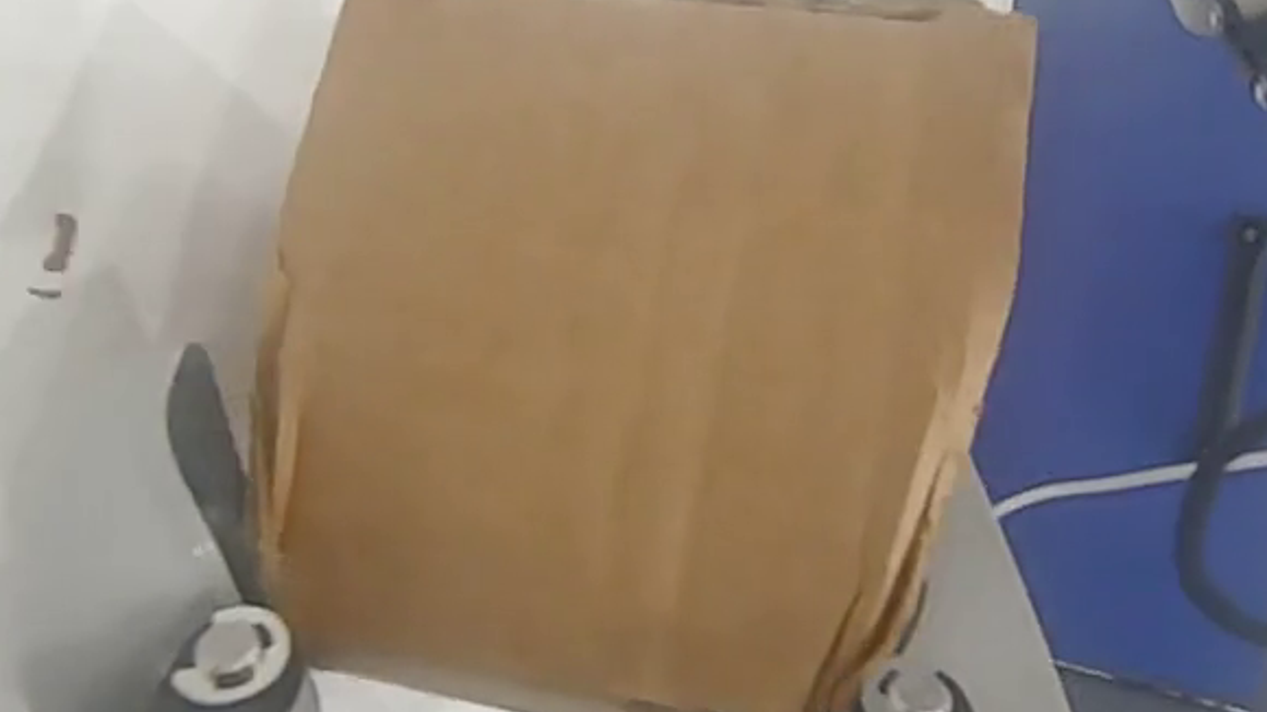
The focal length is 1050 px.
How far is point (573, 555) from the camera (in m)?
0.11
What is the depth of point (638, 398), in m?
0.11
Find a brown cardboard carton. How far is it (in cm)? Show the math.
Pixel: (643, 354)
Edges: (276, 248), (978, 413)
Size in the image = √((978 − 276)² + (413 − 248)²) = 721 px
Actual size ≈ 7.9 cm
Depth = focal length × actual size / size in the image = 1050 × 7.9 / 721 = 11.5 cm
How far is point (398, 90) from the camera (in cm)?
12.1
